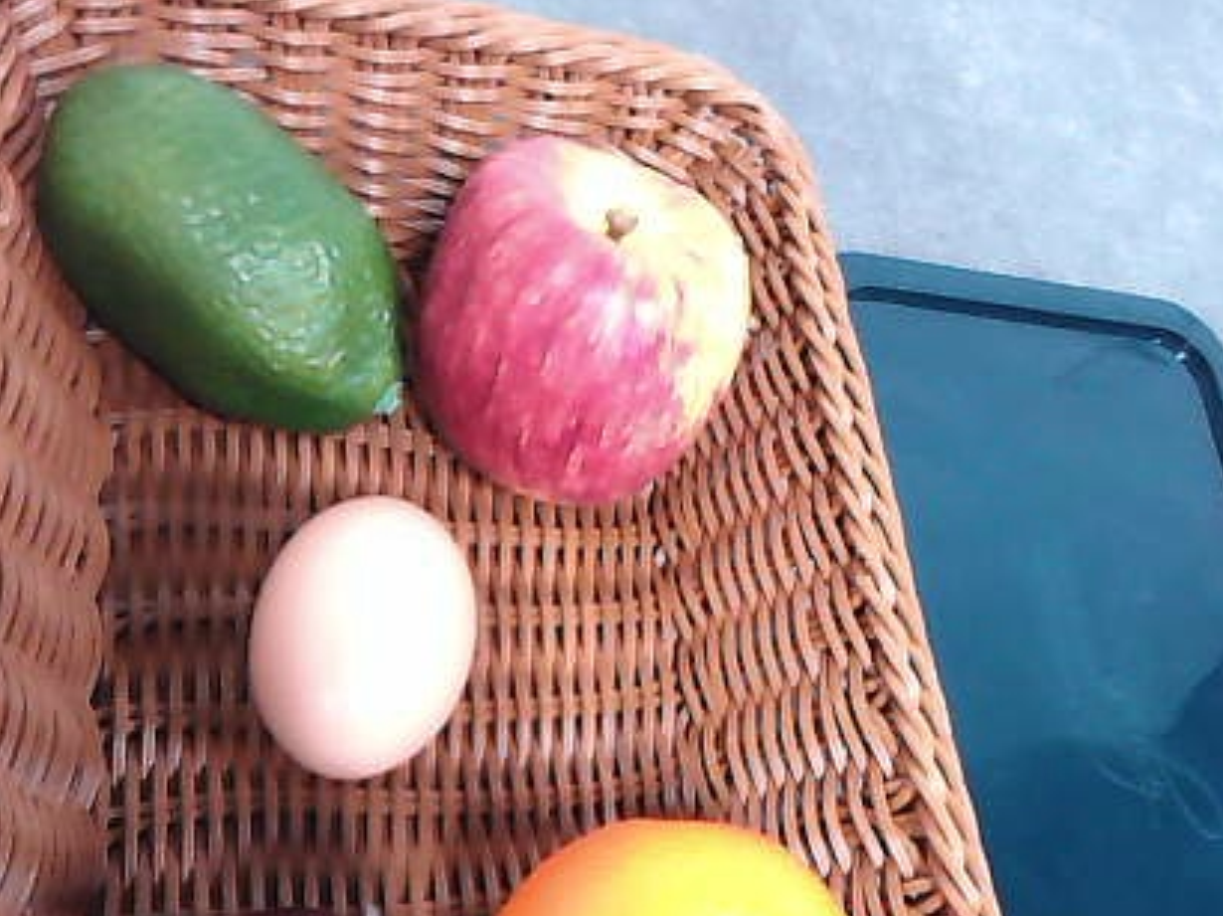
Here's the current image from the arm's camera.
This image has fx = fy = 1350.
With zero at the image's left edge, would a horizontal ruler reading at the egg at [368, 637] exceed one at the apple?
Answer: No.
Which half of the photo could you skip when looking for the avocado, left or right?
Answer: Right.
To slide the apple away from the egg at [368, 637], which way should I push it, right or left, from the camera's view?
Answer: Right.
